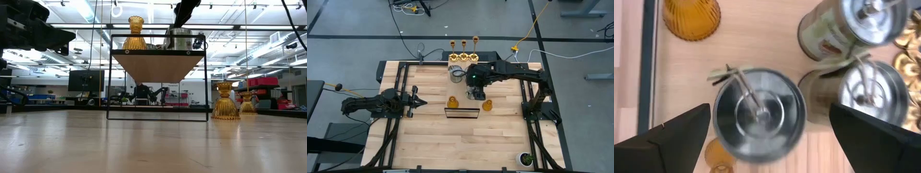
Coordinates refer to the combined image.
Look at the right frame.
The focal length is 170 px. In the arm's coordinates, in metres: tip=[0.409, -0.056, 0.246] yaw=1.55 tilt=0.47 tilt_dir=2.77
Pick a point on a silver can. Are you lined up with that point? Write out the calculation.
Silver can: pixel (760, 114)
Where the gripper would land: (763, 107)
Error right in the picture ≈ -0.002 m
Error up in the picture ≈ -0.006 m
Picture right, in the arm's axes = (cos(yaw), sin(yaw)) = (cos(1.55), sin(1.55)) = (0.021, 1.000)
Picture up, in the arm's axes = (-sin(yaw), cos(yaw)) = (-1.000, 0.021)
Move = error right * picture right + error up * picture up = -0.002 * (0.021, 1.000) + (-0.006) * (-1.000, 0.021) = (0.006, -0.002) m
New position = tip + move = (0.409, -0.056) + (0.006, -0.002) = (0.415, -0.058) m
Distance to move = sqrt(0.006^2 + (-0.002)^2) = 0.006 m
Lined up (within 0.02 m)? 0.006 < 0.02, so yes
